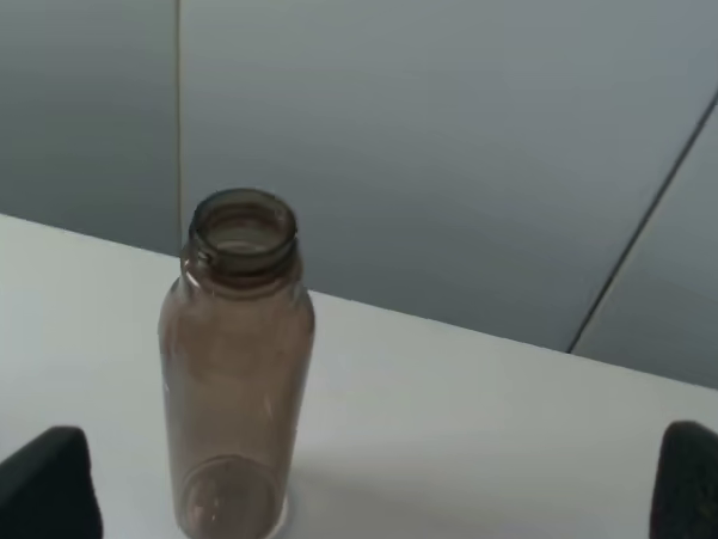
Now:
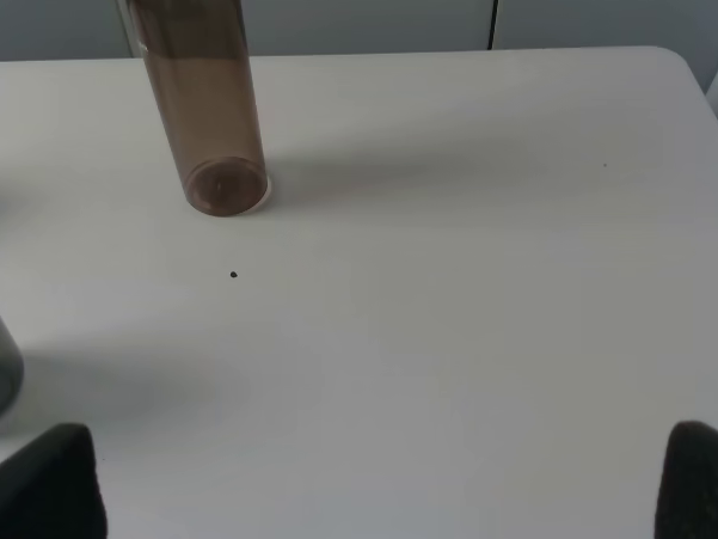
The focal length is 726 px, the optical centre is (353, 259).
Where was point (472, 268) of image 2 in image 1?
out of view
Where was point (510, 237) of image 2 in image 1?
out of view
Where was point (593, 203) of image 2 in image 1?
out of view
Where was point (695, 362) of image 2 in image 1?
out of view
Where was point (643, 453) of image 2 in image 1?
out of view
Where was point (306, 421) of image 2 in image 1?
out of view
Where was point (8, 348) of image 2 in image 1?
out of view
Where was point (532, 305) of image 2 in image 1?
out of view
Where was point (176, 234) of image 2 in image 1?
out of view
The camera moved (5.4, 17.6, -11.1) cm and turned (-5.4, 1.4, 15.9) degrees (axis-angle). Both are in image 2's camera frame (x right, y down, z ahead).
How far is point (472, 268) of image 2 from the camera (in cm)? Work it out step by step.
Same point in image 1: out of view, so can't triangulate
Depth by eye ~ 51.9 cm
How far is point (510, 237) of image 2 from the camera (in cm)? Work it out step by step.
Same point in image 1: out of view, so can't triangulate
Depth by eye ~ 54.0 cm
